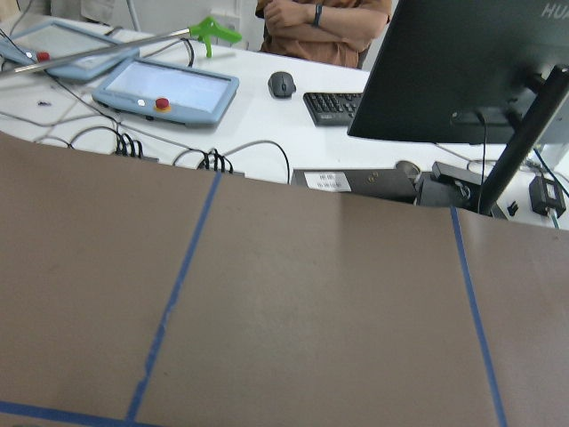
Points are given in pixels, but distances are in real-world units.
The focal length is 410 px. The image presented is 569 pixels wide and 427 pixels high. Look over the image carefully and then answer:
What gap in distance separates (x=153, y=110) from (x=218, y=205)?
39.3 cm

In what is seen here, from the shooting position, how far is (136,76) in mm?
1013

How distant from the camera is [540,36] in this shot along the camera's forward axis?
62.2 centimetres

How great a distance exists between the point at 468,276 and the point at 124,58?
3.121 ft

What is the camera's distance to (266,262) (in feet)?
1.88

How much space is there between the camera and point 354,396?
46.1 cm

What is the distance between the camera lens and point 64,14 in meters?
1.45

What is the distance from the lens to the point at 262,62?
1.21m

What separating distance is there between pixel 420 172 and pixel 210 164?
1.419ft

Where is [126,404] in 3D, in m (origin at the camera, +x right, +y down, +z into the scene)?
(-0.164, 0.198, 0.422)

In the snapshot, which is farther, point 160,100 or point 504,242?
point 160,100

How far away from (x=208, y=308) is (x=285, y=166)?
1.472ft

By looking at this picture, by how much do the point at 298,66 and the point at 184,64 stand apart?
0.33 meters

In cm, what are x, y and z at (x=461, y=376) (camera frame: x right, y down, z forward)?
(21.3, 19.9, 49.6)

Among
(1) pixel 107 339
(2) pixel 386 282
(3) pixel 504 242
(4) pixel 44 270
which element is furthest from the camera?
(3) pixel 504 242

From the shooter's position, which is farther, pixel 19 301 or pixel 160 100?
pixel 160 100

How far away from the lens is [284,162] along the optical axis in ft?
2.95

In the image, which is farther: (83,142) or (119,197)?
(83,142)

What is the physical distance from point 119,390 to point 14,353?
123 millimetres

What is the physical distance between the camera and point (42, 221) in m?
0.57

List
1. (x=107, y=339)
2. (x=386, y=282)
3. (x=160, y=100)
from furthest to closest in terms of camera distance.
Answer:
(x=160, y=100), (x=386, y=282), (x=107, y=339)

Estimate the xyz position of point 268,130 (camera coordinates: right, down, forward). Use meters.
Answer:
(-0.040, -0.194, 0.973)

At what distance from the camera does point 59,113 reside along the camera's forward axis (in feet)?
2.97
